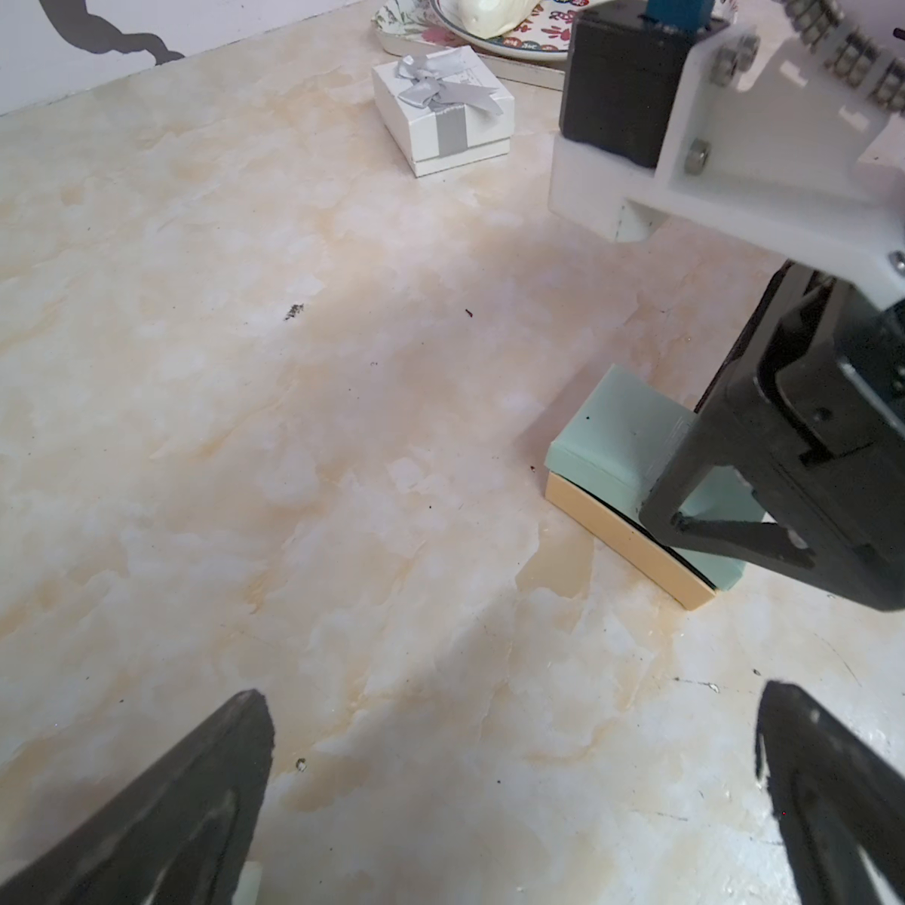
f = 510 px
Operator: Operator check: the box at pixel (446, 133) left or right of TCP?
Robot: For the box at pixel (446, 133), it's left.
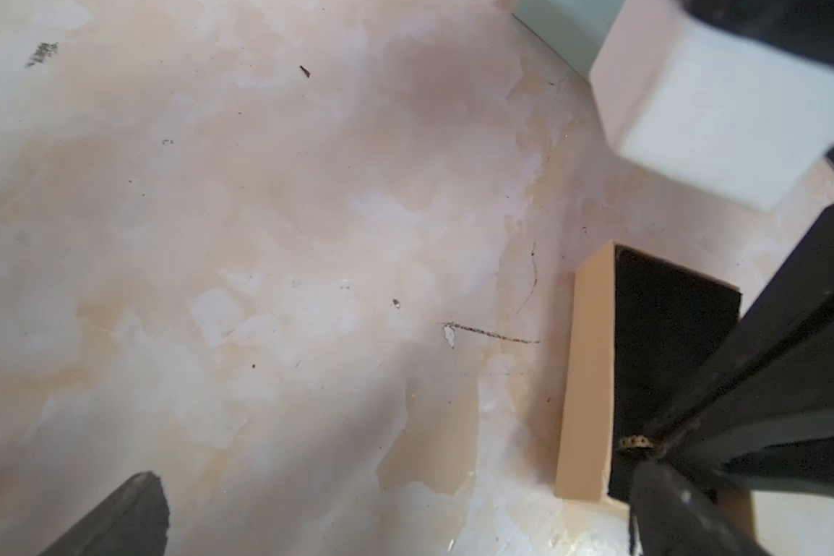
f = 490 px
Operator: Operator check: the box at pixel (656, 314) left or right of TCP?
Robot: For the box at pixel (656, 314), it's right.
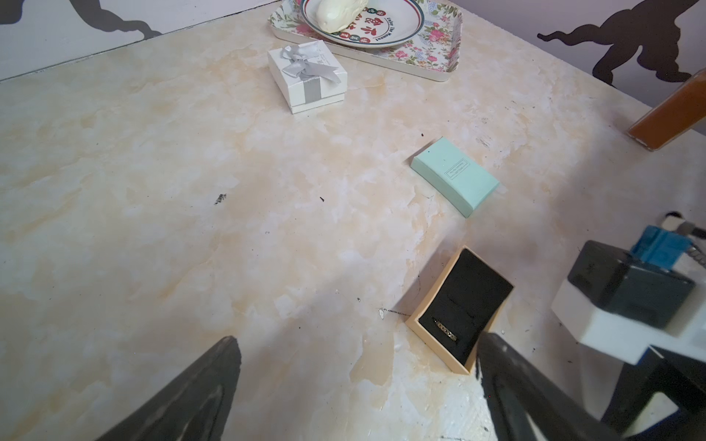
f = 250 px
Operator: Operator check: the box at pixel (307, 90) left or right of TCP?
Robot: For the box at pixel (307, 90), it's left.
